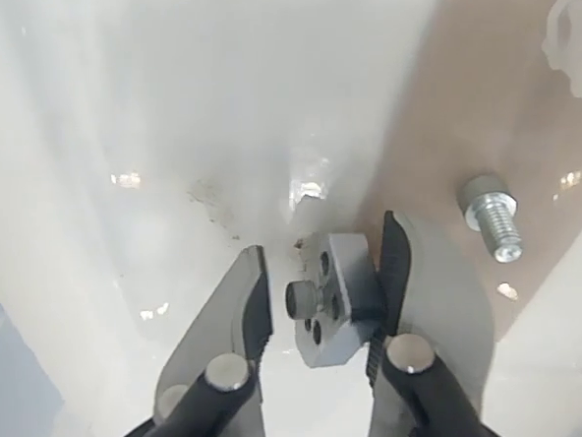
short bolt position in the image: (492, 216)
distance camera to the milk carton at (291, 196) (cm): not visible
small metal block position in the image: (329, 322)
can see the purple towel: no
